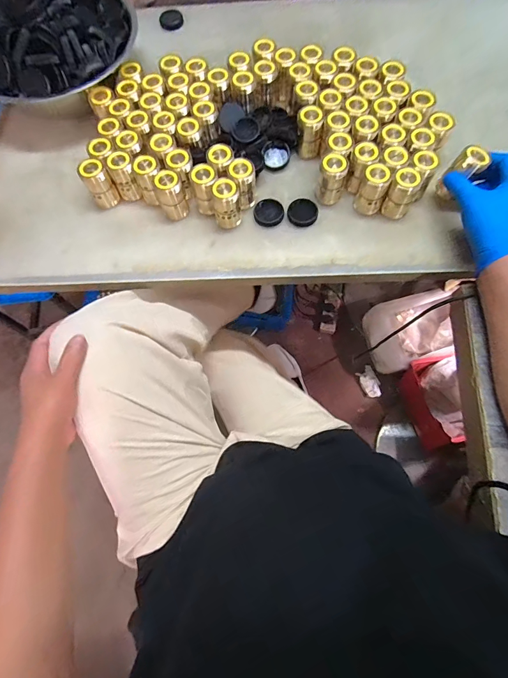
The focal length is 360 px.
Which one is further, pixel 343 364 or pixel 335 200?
pixel 343 364

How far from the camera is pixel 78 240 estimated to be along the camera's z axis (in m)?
0.533

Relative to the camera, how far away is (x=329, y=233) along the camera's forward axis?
0.522m

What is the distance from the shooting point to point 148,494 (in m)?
0.440

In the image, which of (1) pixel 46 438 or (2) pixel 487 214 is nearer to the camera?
(1) pixel 46 438

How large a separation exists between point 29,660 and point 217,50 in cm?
86.8

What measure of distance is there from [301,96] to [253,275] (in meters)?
0.282

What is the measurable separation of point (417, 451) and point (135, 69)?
3.751 feet

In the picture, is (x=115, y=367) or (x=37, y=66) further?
(x=37, y=66)

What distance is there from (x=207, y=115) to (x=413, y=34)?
16.58 inches

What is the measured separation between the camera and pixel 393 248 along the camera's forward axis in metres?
0.513

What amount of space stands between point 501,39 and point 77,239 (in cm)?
78.1

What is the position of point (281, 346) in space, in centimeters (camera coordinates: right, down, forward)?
(9.5, 2.5, 121.7)

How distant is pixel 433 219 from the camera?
0.516 meters

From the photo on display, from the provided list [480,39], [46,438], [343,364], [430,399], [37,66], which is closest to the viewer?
[46,438]

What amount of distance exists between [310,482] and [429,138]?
1.645ft

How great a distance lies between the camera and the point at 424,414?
3.403ft

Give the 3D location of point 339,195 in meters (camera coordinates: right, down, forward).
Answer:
(0.129, -0.215, 0.532)

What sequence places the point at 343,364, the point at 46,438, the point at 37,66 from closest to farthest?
the point at 46,438, the point at 37,66, the point at 343,364

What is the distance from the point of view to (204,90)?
538 millimetres

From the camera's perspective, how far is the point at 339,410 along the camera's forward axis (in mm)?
1150

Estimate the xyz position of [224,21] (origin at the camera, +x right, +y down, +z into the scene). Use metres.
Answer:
(-0.055, -0.593, 0.664)

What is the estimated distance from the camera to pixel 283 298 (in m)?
1.239
